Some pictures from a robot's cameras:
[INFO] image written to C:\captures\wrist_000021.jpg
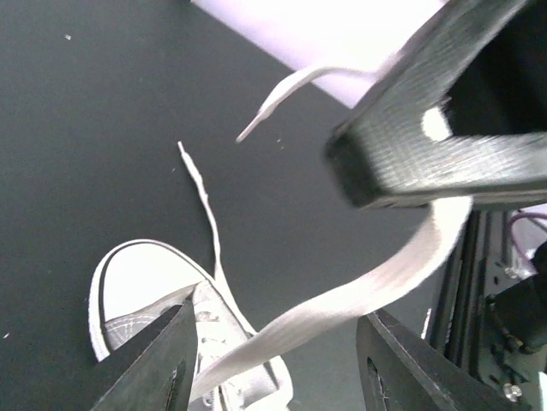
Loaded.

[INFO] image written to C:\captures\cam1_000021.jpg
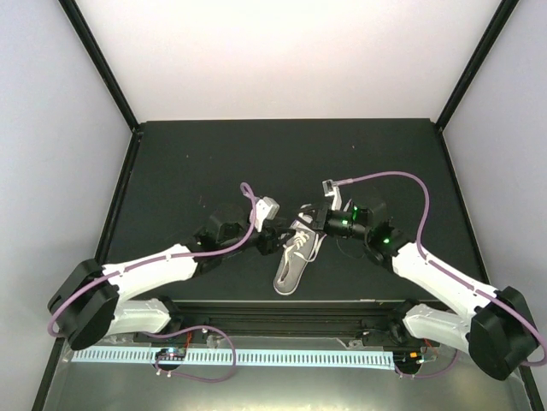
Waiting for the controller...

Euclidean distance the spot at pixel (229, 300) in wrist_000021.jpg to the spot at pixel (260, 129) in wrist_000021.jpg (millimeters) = 262
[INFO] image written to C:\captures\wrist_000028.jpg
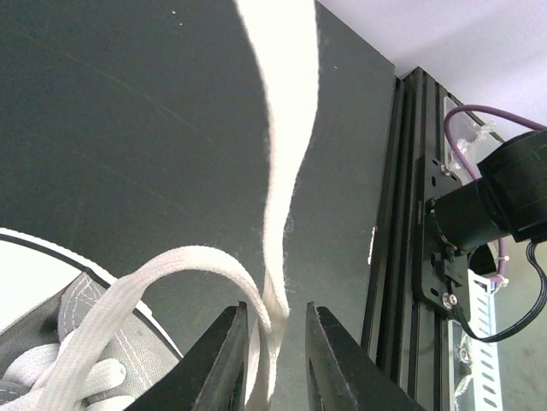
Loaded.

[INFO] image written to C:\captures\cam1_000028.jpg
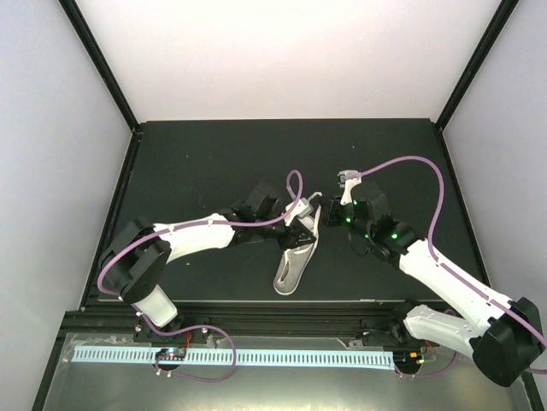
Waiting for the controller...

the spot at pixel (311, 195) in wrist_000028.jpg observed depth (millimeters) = 301
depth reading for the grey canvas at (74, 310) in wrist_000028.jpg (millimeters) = 141
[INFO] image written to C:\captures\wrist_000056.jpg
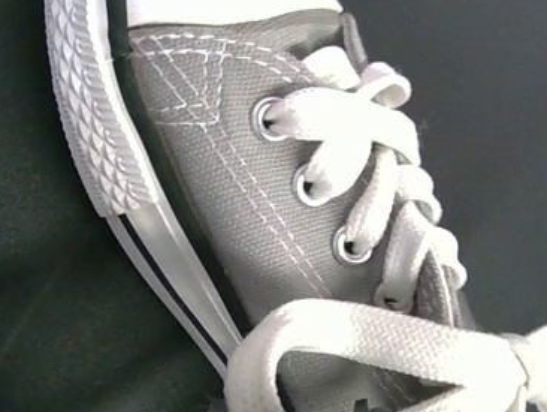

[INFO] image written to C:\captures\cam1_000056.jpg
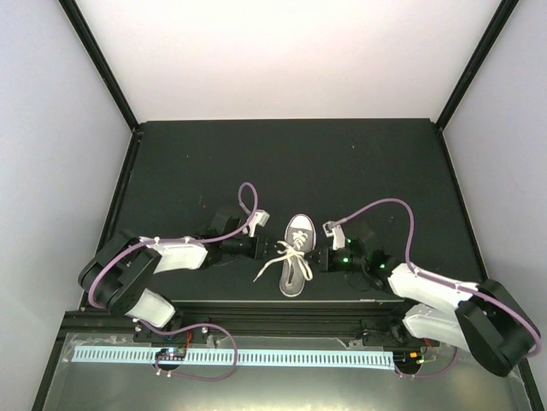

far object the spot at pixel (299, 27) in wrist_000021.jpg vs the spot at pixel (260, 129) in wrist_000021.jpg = spot at pixel (299, 27) in wrist_000021.jpg
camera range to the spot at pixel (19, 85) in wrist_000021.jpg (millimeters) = 352
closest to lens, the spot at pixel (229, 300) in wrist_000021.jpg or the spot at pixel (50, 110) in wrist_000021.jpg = spot at pixel (229, 300) in wrist_000021.jpg
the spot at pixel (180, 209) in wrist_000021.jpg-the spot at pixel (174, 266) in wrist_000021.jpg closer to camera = spot at pixel (174, 266) in wrist_000021.jpg
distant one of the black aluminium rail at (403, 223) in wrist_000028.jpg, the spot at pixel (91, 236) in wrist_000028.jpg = black aluminium rail at (403, 223) in wrist_000028.jpg
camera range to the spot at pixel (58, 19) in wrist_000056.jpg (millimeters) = 124
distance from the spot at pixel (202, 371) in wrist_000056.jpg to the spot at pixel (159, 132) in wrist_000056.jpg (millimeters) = 63
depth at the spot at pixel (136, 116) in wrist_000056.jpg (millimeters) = 121
